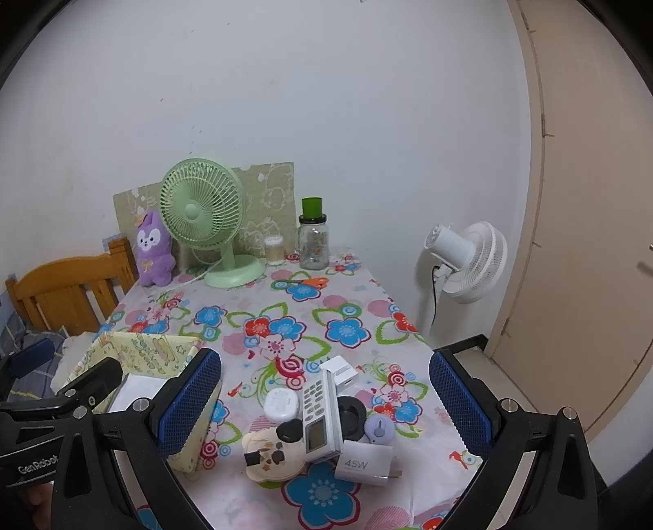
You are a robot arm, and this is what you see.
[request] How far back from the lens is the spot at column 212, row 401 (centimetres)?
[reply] 29.1 cm
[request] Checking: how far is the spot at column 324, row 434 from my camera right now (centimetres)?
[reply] 23.4 cm
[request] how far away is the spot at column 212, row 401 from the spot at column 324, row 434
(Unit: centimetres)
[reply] 16.3 cm
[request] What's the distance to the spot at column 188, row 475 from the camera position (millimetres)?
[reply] 198 mm
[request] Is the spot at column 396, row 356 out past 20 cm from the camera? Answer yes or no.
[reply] yes
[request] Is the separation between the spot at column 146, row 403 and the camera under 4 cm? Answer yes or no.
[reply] no
